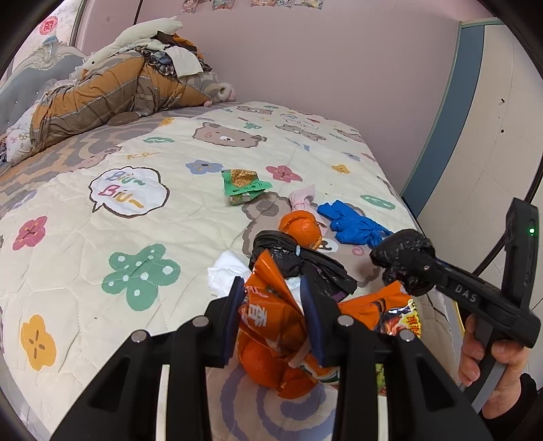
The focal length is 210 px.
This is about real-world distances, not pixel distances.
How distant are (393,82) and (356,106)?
1.310 feet

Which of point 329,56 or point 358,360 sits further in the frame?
point 329,56

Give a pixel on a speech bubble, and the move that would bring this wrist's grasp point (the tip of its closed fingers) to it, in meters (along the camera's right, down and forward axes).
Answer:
[128,192], offset (-0.240, -0.100, 0.155)

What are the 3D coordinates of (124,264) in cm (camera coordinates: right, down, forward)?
(-16.8, 3.8, 19.3)

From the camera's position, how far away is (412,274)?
0.17 meters

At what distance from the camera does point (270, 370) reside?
12.4 cm

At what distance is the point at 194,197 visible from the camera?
1.057 ft

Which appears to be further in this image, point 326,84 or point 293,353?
point 326,84

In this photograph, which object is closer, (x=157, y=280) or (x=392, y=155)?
(x=157, y=280)

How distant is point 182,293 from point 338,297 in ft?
0.50

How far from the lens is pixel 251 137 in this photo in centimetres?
62.2

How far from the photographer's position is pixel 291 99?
1402mm

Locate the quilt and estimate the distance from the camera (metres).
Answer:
(102,258), 0.185 metres

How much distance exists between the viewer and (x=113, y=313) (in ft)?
0.48

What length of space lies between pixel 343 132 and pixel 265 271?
4.056 ft

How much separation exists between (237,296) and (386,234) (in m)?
0.31

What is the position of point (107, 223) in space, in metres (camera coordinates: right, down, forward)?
(-0.232, -0.011, 0.228)

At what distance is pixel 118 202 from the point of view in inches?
10.32

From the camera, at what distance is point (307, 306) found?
0.09m
